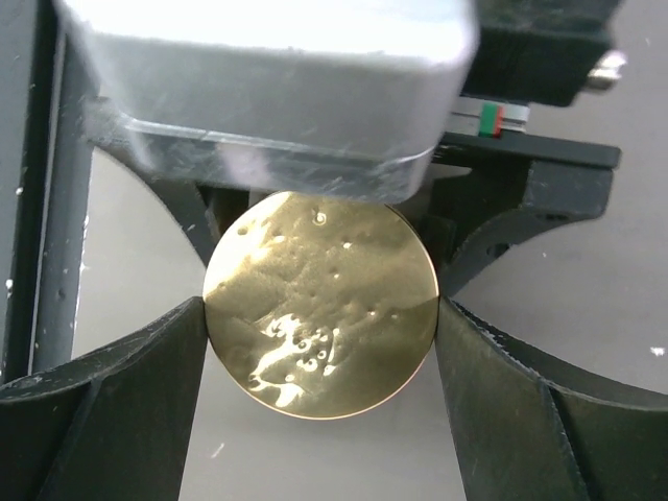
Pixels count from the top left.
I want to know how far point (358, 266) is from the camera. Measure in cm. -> Somewhere near 14 cm.
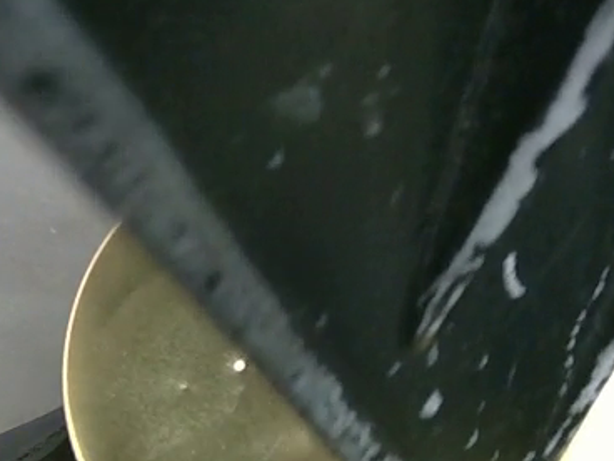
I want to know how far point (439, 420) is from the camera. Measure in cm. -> Somewhere near 5 cm.
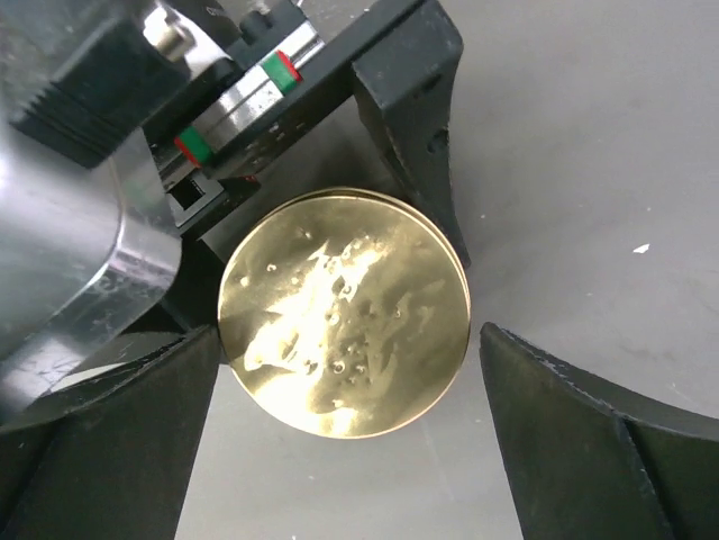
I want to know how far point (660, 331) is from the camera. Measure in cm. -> Somewhere near 20 cm.
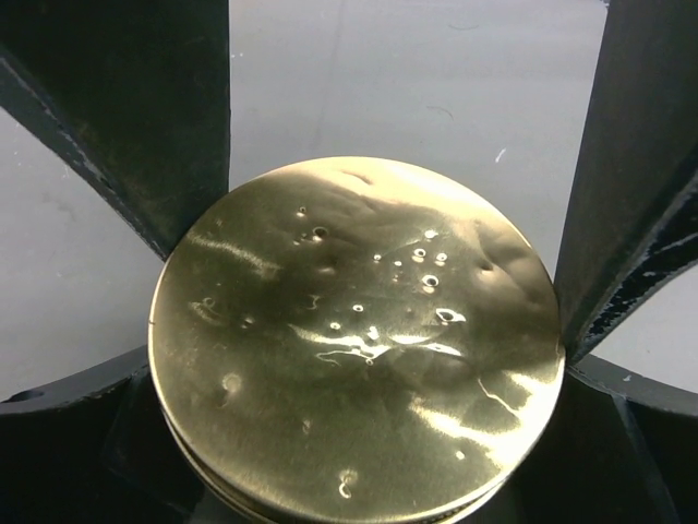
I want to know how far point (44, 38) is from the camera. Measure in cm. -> Somewhere near 6 cm.
